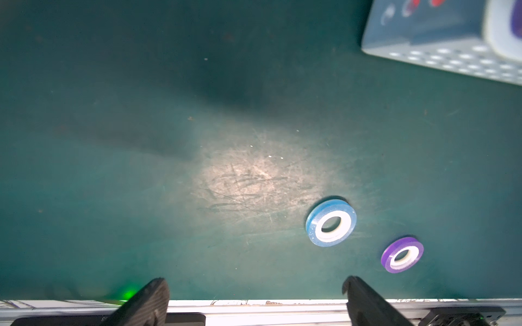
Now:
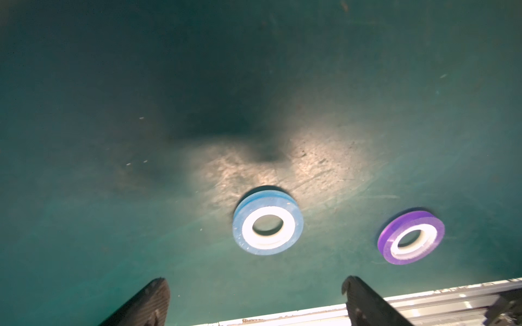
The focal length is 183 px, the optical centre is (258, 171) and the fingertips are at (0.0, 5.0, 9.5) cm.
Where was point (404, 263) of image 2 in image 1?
[394, 272]
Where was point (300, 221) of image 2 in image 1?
[352, 226]
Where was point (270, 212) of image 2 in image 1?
[339, 215]
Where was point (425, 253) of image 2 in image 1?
[407, 267]
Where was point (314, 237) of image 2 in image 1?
[349, 241]
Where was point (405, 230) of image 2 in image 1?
[403, 248]
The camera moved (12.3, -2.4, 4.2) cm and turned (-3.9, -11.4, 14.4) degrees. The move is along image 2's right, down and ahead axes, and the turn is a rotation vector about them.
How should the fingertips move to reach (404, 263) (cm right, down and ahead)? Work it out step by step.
Match in image 1: (394, 272)
Lens distortion: small
With the camera's turn undone = (394, 272) rotated by (3.9, 11.4, -14.4) degrees = (480, 228)
Disparity in x = 480 − 404 = 76 px
Pixels from centre = 480 − 258 = 222 px
Depth = (focal length × move right − pixels from centre × move ahead) / disparity = (183 × 12.3 − 222 × 4.2) / 76 = (2250.9 − 932.4) / 76 = 1318.5 / 76 = 17.3 cm
Right of the camera ≈ 13.9 cm
Down from the camera ≈ 8.2 cm
From the fingertips = (right, down, depth) − fingertips = (13.9, 8.2, 17.3) − (0.0, 5.0, 9.5) = (13.9, 3.2, 7.8) cm
Between the fingers? no
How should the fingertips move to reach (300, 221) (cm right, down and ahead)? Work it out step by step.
Match in image 1: (352, 226)
Lens distortion: small
With the camera's turn undone = (352, 226) rotated by (3.9, 11.4, -14.4) degrees = (413, 187)
Disparity in x = 413 − 300 = 113 px
Pixels from centre = 413 − 258 = 155 px
Depth = (focal length × move right − pixels from centre × move ahead) / disparity = (183 × 12.3 − 155 × 4.2) / 113 = (2250.9 − 651) / 113 = 1599.9 / 113 = 14.2 cm
Right of the camera ≈ 3.3 cm
Down from the camera ≈ 3.6 cm
From the fingertips = (right, down, depth) − fingertips = (3.3, 3.6, 14.2) − (0.0, 5.0, 9.5) = (3.3, -1.4, 4.7) cm
Between the fingers? no
